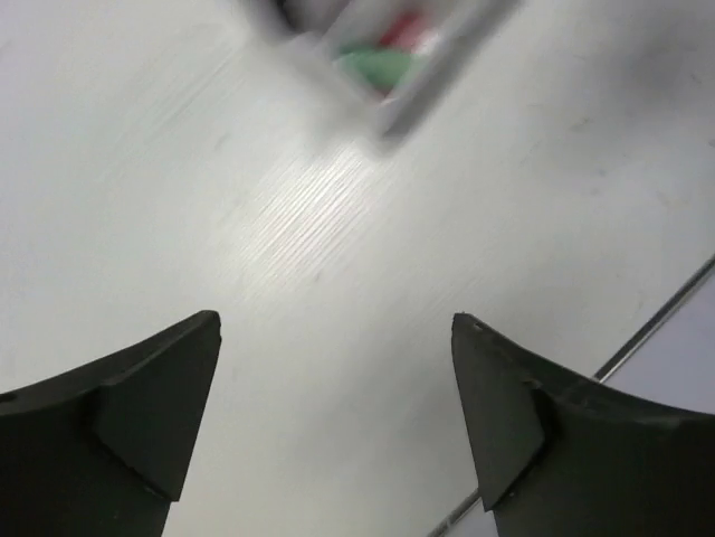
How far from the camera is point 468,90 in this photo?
0.34m

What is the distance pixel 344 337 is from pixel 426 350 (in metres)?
0.07

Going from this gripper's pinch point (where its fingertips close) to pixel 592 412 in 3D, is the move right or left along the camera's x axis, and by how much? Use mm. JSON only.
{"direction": "right", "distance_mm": 42}

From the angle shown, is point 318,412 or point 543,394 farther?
point 318,412

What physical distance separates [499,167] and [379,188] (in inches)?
3.73

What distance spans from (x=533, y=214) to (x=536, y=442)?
290 millimetres

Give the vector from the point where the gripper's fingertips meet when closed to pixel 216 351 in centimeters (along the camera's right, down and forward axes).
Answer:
(-4.1, 1.1, 0.3)

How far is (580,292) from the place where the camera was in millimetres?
336

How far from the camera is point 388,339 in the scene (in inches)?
13.63

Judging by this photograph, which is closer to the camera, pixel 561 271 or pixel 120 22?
pixel 561 271

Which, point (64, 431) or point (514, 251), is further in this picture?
point (514, 251)

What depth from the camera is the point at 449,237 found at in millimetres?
342

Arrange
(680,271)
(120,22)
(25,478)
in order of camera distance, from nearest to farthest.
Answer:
(25,478), (680,271), (120,22)

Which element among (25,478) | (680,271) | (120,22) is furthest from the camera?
(120,22)

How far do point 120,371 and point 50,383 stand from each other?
0.01 metres

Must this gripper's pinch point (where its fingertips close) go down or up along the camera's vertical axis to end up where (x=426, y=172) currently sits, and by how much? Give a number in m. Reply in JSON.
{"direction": "up", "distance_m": 0.095}

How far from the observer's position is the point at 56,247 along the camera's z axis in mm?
365

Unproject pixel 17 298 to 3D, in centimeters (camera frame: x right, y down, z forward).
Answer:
(-28.1, 2.2, 36.8)

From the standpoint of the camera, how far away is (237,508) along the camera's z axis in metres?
0.35

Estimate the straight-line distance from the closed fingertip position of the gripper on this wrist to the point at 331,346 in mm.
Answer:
204

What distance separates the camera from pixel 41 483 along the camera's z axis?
0.07 metres

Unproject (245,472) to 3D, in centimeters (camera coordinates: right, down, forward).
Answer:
(-8.5, 16.2, 35.5)

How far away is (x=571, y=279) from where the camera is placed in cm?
33.6

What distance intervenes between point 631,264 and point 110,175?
1.387 feet

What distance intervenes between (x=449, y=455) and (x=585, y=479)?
30.5 centimetres

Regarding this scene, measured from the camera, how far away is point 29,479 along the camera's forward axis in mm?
64

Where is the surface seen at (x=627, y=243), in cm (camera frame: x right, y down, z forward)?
(21.3, -2.2, 33.3)
